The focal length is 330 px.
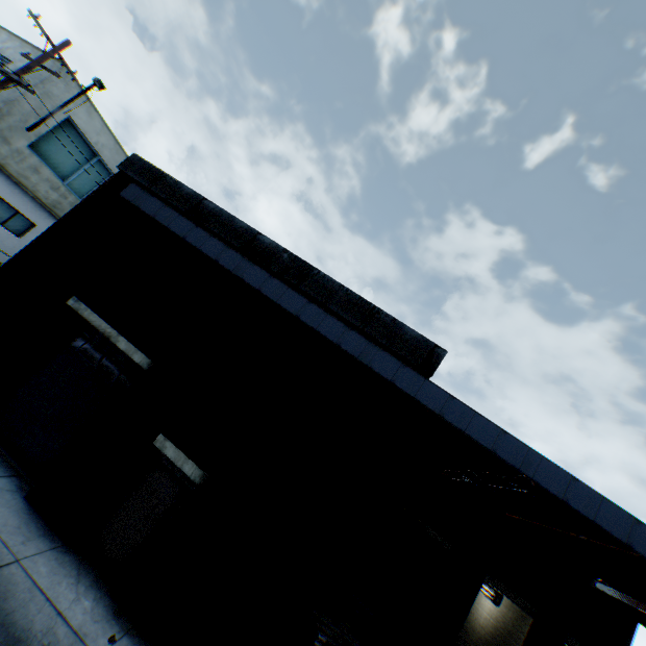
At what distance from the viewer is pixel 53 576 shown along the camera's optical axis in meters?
5.20

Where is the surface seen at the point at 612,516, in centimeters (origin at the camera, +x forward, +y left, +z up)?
(470, -407, -272)

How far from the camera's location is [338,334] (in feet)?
19.1

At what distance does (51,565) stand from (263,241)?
23.6 feet

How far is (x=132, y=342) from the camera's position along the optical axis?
289 inches

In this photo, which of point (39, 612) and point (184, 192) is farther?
point (184, 192)

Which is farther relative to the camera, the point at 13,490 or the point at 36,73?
the point at 36,73

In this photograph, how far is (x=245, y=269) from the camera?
20.8ft

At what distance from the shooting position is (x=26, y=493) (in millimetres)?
6361

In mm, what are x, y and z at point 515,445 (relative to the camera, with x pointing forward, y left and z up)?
(5077, -2921, -1866)

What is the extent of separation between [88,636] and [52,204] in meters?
19.4

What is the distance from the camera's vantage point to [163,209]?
6.94m

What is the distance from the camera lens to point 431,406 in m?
5.32

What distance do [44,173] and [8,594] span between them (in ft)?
60.4

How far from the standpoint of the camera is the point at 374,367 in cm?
558

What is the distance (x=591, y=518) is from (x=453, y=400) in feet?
7.70

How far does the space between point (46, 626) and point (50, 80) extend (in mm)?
19414

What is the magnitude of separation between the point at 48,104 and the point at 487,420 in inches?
822

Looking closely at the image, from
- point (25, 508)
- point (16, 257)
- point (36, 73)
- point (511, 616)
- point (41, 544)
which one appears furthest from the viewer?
point (36, 73)

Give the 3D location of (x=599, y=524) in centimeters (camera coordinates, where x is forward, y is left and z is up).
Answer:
(467, -386, -282)

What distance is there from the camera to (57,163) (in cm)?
1652

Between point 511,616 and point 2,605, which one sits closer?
point 2,605

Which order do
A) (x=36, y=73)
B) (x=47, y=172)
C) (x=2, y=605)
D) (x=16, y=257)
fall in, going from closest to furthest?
(x=2, y=605)
(x=16, y=257)
(x=36, y=73)
(x=47, y=172)
